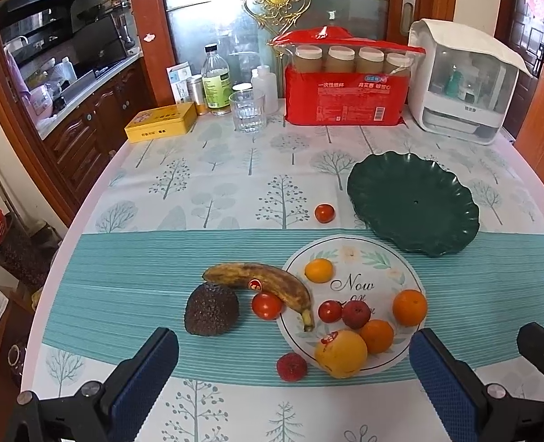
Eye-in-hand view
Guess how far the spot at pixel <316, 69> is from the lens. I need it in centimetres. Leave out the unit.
50.5

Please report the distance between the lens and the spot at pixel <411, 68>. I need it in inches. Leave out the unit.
19.9

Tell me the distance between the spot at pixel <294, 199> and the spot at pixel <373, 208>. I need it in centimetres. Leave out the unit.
13.0

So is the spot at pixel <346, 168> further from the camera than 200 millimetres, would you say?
Yes.

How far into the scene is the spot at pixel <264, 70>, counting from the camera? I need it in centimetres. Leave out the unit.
60.9

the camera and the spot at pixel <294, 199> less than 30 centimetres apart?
No.

